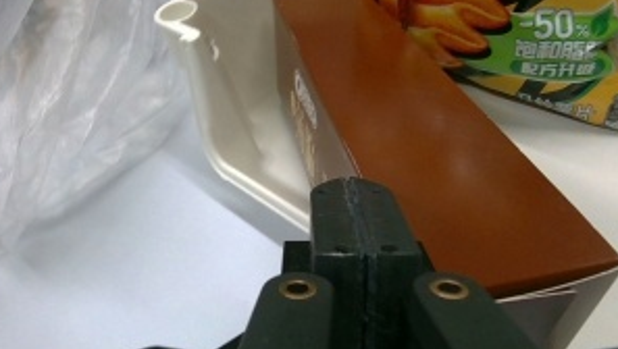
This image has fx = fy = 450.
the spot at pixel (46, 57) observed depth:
7.9 in
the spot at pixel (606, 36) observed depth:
7.3 in
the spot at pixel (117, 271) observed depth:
8.1 in
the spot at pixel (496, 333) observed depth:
2.4 in
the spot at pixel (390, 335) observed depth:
3.1 in
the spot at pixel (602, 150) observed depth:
8.2 in
